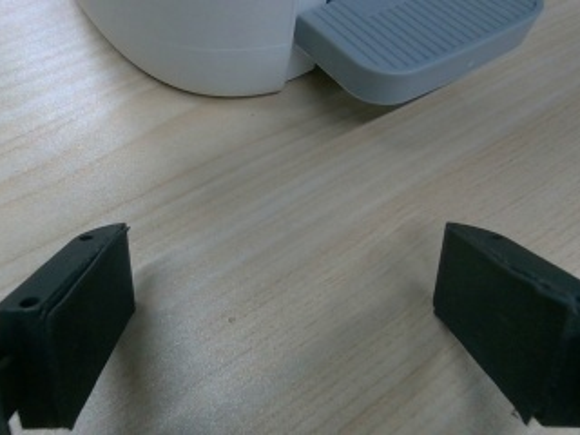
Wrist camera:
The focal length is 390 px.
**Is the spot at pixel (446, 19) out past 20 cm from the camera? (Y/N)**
N

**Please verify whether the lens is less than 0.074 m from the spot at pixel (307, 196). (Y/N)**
N

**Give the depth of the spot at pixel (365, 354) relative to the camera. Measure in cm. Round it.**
It's 10 cm away.

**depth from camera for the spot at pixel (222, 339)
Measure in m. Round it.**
The spot at pixel (222, 339) sits about 0.10 m away.

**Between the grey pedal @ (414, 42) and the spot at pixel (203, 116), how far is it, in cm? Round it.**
Just about 7 cm.

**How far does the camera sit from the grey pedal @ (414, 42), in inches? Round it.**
4 in from the camera.

